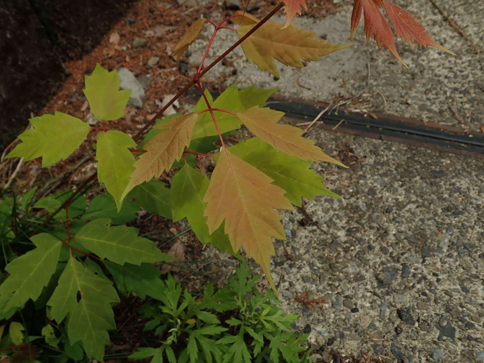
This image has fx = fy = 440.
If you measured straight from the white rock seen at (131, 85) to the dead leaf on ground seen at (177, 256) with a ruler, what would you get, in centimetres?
Approx. 22.6 centimetres
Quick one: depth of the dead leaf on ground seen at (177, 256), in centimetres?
Approx. 44.8 centimetres
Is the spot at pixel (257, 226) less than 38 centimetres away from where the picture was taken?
Yes
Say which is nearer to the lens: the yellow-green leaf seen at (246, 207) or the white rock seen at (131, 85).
The yellow-green leaf
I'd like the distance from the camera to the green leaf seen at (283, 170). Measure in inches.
Approx. 11.7 inches
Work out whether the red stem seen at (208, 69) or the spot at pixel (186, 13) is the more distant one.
The spot at pixel (186, 13)
